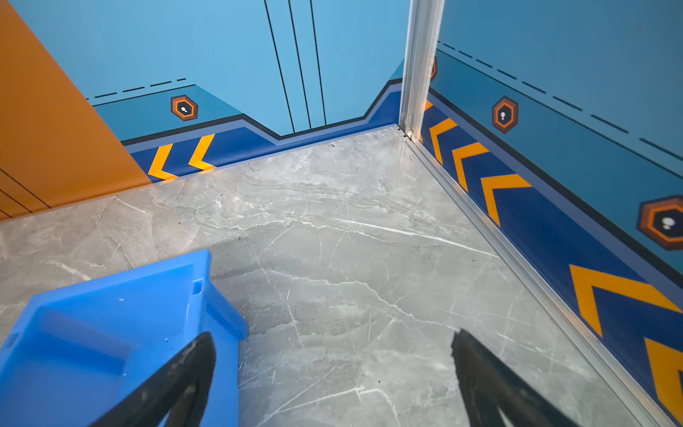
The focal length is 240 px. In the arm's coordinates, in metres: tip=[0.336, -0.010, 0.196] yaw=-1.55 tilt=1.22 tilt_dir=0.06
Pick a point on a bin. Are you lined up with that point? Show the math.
Bin: pixel (111, 333)
Where the gripper would land if lowered vertically: (353, 402)
Offset right in the image ~ -0.249 m
Offset up in the image ~ 0.054 m
Image right, in the arm's axes = (cos(yaw), sin(yaw)) = (cos(-1.55), sin(-1.55)) = (0.021, -1.000)
Image up, in the arm's axes = (-sin(yaw), cos(yaw)) = (1.000, 0.021)
Move = offset right * image right + offset up * image up = -0.249 * (0.021, -1.000) + 0.054 * (1.000, 0.021) = (0.049, 0.250) m
Target = tip + move = (0.336, -0.010) + (0.049, 0.250) = (0.385, 0.240) m
Distance to move = sqrt(0.049**2 + 0.250**2) = 0.255 m
Lined up (within 0.02 m)? 0.255 >= 0.02, so no
